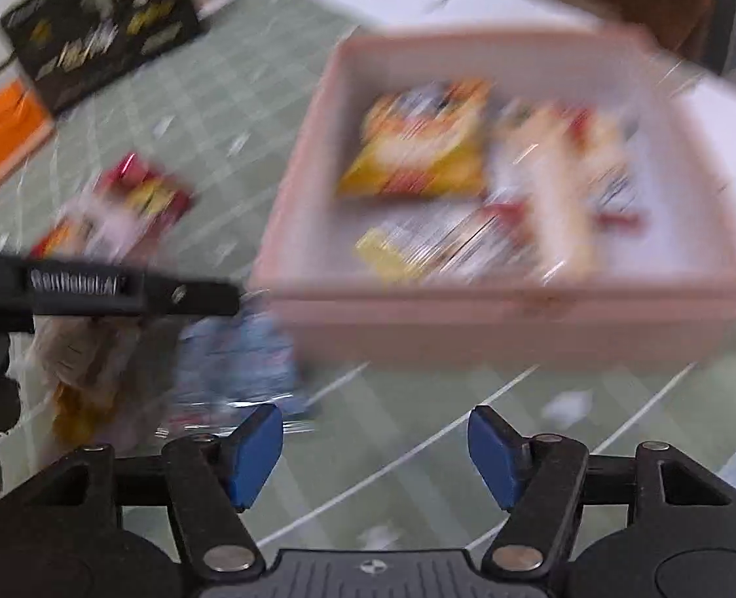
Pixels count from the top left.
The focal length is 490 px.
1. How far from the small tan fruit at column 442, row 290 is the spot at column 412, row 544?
Not in the image
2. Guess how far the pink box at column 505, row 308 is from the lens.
7 inches
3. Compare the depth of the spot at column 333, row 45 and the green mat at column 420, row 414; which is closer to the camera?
The green mat at column 420, row 414
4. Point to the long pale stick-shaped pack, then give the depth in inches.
column 556, row 204, 9 inches
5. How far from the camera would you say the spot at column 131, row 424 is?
9 inches
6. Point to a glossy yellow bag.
column 420, row 145
